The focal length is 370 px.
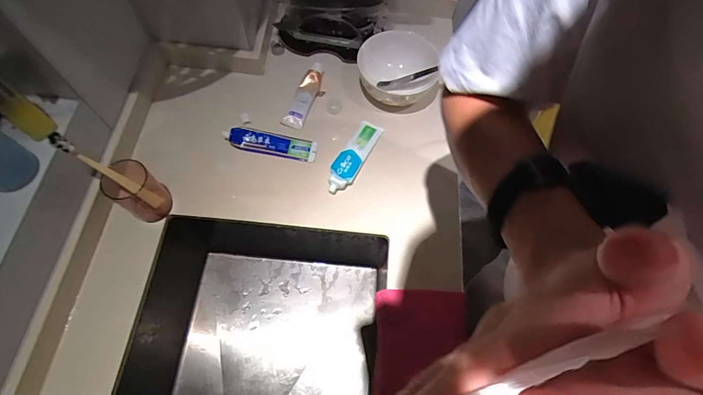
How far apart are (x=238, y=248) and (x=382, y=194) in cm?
35.8

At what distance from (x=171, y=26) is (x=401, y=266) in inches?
27.36

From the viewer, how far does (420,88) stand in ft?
2.41

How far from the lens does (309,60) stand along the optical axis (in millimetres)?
774

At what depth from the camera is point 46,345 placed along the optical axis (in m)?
0.53

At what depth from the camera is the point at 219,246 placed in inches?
32.28

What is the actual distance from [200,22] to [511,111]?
2.380 feet

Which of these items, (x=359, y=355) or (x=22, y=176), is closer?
(x=22, y=176)

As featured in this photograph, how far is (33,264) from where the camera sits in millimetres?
638

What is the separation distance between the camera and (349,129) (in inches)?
28.21

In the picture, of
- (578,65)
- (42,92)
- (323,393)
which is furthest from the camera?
(323,393)

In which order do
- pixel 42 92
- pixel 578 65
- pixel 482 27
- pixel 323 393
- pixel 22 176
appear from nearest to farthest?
pixel 578 65 < pixel 482 27 < pixel 22 176 < pixel 42 92 < pixel 323 393

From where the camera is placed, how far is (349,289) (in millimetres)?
814

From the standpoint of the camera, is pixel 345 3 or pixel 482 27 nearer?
pixel 482 27

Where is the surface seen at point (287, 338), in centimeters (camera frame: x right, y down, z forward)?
(-13.2, 29.1, 76.8)

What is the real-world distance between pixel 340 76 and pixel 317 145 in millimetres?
174

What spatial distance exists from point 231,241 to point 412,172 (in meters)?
0.40

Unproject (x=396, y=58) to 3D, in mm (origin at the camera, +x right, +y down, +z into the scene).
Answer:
(88, -271, 727)

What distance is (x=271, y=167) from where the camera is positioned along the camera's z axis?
0.67m

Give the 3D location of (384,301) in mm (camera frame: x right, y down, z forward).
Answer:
(52, 162, 579)

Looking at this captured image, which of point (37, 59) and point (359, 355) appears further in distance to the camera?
point (359, 355)

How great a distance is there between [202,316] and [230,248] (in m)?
0.15

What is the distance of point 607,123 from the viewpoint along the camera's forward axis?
0.26m
